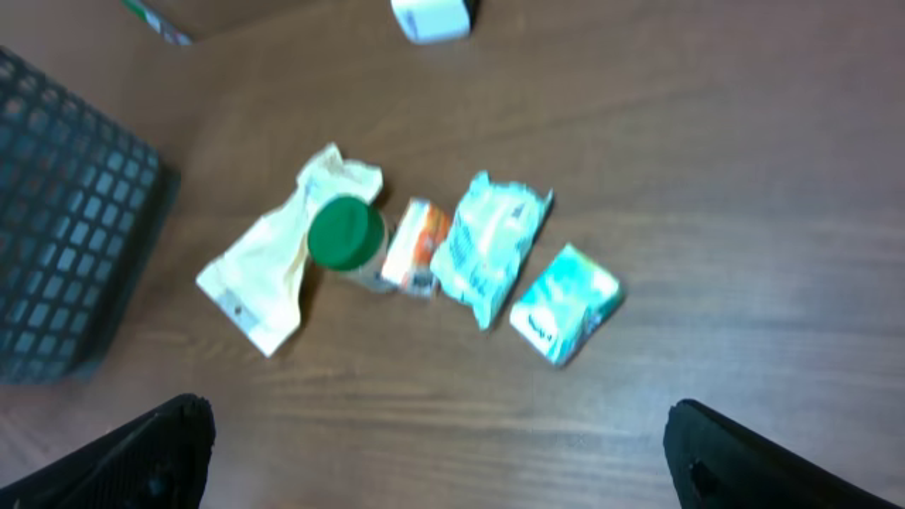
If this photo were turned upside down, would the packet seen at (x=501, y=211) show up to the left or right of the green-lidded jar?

left

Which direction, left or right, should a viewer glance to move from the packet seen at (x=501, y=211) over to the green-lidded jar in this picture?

left

